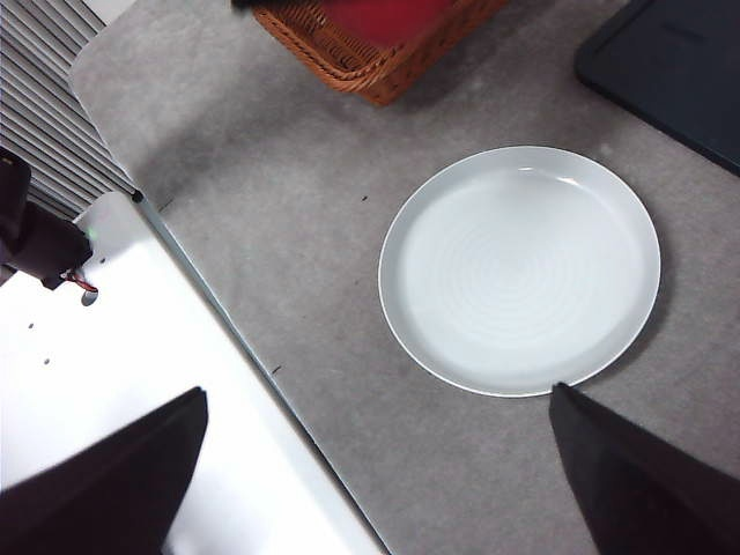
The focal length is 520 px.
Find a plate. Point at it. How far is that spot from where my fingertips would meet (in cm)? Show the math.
Where the fingertips would meet: at (383, 401), depth ~ 12.3 cm
Plate: at (520, 269), depth ~ 36.8 cm
Forward = object depth - fingertip depth = 36.8 - 12.3 = 24.5 cm
Right of the fingertips ~ 9.9 cm
Down from the fingertips ~ -3.4 cm
Straight-line distance = sqrt(forward**2 + right**2 + down**2) = sqrt(24.5**2 + 9.9**2 + (-3.4)**2) = 26.6 cm
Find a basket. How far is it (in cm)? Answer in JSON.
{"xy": [337, 39], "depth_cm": 52.1}
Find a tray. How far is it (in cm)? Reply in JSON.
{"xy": [676, 64], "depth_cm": 38.7}
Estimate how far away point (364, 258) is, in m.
0.419
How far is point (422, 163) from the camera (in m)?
0.436
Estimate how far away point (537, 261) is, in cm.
36.6
